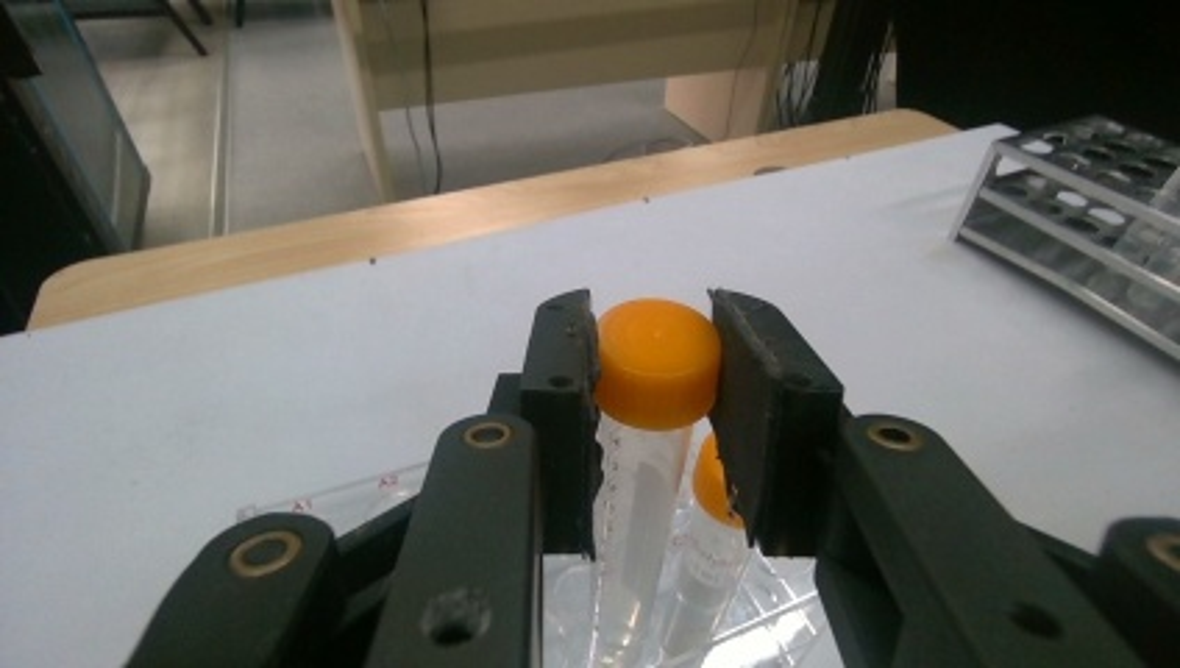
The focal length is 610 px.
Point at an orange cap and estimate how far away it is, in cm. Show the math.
Pixel: (658, 338)
Edges: (603, 362), (717, 367)
Size in the image = √((717 − 603)² + (367 − 362)²) = 114 px
Physical size ≈ 1.8 cm
Distance from the camera = focal length × physical size / size in the image = 610 × 1.8 / 114 = 9.6 cm
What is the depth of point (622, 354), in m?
0.10
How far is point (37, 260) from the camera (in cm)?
113.5
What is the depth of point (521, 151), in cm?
200.5
